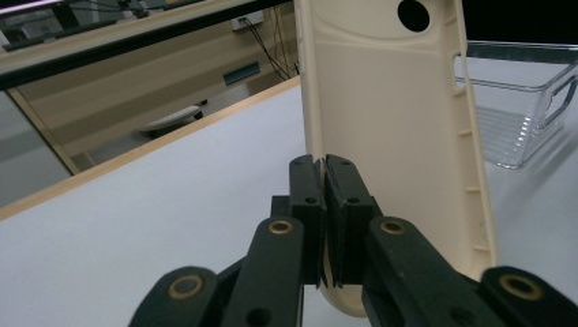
Q: Estimate depth: the point at <55, 85>. Answer in cm.
A: Roughly 114 centimetres.
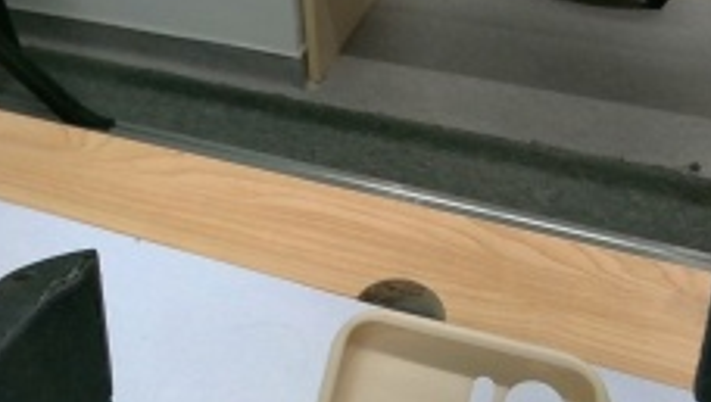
Q: Estimate depth: the point at <672, 294>. Answer in cm.
A: Roughly 36 centimetres.
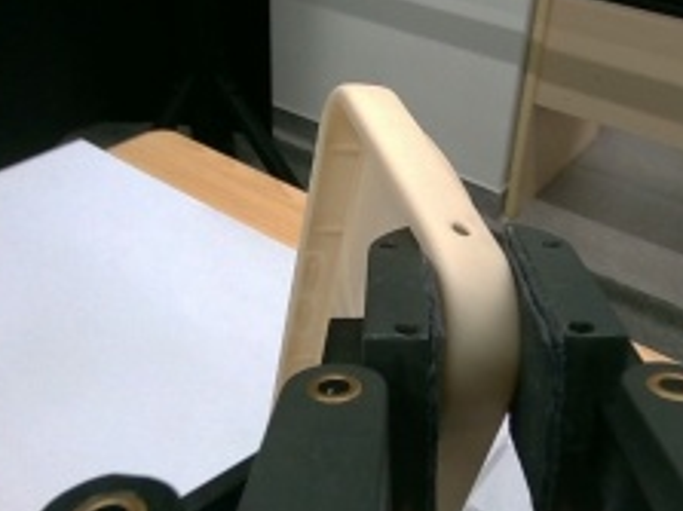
Q: Estimate depth: the point at <99, 93>. Answer in cm.
A: Roughly 162 centimetres.
